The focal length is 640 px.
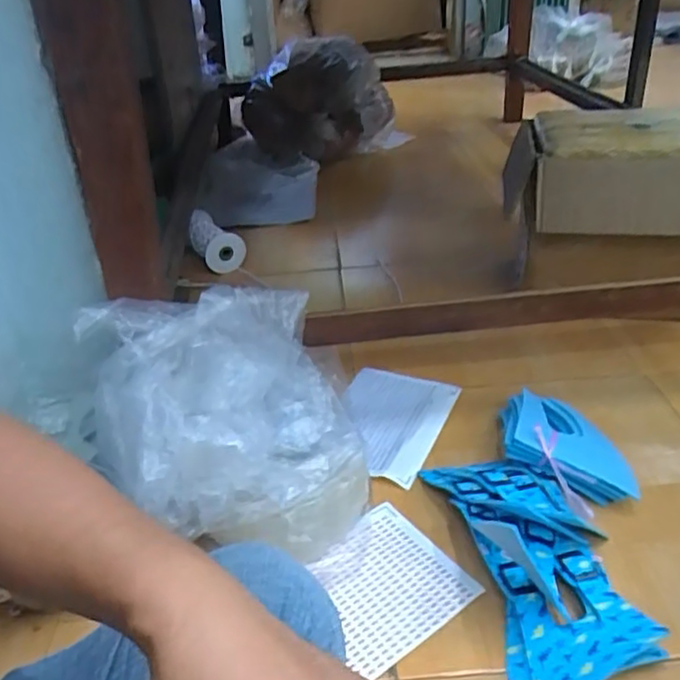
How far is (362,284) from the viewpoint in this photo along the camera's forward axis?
133.4 cm

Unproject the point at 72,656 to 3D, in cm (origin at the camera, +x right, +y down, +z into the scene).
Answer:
(-16.6, 19.5, 39.9)

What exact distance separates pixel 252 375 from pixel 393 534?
229mm

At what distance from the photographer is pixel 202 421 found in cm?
61.0

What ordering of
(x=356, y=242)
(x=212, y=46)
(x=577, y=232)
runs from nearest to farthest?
(x=577, y=232) → (x=356, y=242) → (x=212, y=46)

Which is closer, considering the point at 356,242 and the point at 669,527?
the point at 669,527

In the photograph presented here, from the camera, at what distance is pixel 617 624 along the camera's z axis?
0.57 metres

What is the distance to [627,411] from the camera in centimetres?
86.4

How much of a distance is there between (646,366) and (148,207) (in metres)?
0.71

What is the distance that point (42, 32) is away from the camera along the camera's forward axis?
0.56m

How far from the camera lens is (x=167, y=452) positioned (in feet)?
1.97

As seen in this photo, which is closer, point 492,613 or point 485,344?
point 492,613

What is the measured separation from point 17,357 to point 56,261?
0.11m

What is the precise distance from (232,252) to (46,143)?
62.4cm

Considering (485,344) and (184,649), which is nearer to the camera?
(184,649)

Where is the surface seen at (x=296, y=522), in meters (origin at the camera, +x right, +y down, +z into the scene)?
(-0.045, 0.185, 0.660)

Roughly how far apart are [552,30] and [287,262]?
1.48m

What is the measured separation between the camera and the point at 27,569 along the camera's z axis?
262 mm

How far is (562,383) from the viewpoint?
3.018 ft

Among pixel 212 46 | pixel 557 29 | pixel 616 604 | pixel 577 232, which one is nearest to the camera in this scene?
pixel 616 604

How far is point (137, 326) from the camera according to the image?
62.0cm

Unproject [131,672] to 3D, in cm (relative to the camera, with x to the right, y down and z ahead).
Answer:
(-11.9, 18.9, 36.8)

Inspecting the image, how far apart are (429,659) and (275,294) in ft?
1.21
